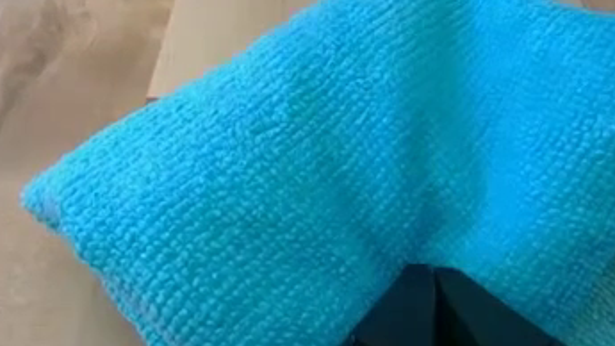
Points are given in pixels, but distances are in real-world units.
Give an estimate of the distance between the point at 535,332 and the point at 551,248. Roughly 28 millimetres in a straight line.
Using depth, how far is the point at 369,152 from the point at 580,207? Somewhere around 40 millimetres.
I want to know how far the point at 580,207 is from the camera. Estimated at 97 millimetres.
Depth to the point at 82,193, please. 104 millimetres, roughly.
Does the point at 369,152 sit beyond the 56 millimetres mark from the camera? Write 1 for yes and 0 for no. 1
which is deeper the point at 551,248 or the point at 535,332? Probably the point at 551,248.
